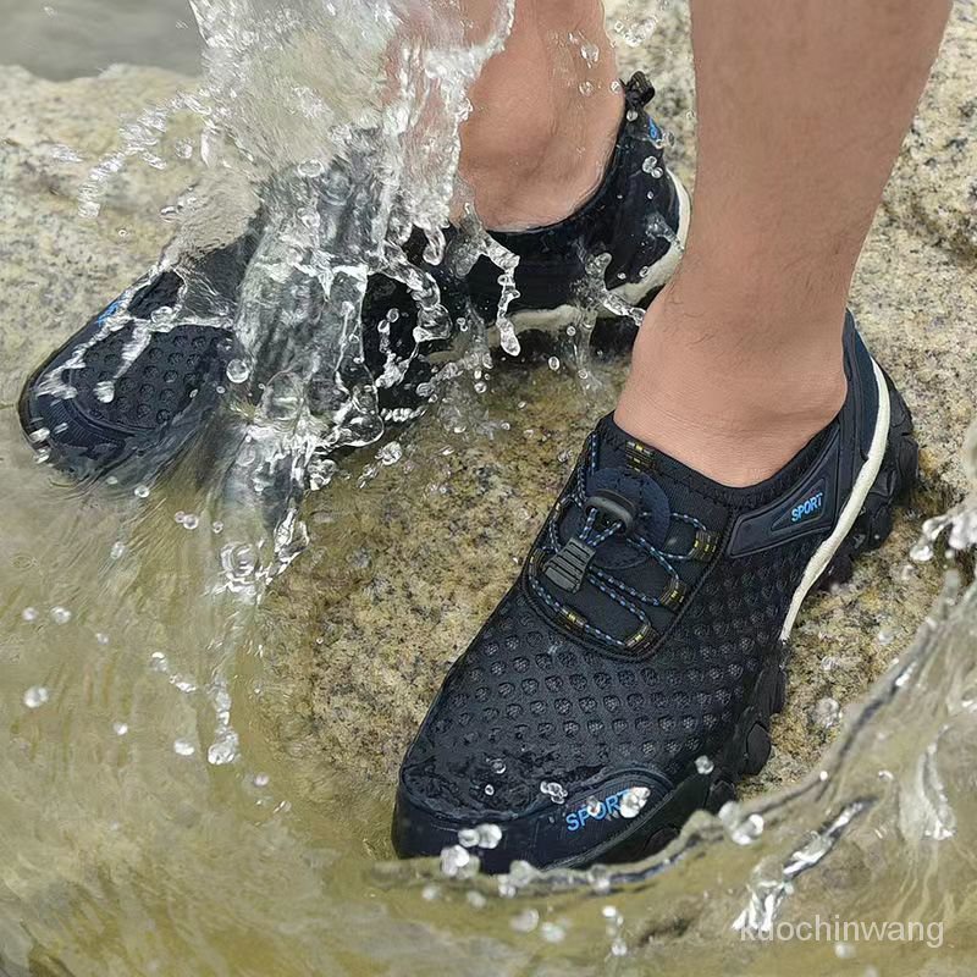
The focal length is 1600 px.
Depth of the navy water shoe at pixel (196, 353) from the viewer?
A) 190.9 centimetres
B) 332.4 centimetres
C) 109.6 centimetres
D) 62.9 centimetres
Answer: D)
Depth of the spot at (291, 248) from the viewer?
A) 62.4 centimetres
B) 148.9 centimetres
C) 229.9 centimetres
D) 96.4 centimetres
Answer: A)
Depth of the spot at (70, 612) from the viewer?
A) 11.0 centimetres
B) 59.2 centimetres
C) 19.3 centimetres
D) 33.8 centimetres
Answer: B)
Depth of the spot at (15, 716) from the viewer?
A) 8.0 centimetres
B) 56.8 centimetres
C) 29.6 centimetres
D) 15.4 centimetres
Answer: B)
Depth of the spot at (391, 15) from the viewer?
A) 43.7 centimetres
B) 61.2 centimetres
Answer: B)
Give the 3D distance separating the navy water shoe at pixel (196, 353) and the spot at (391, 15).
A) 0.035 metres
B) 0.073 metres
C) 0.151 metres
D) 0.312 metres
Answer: C)
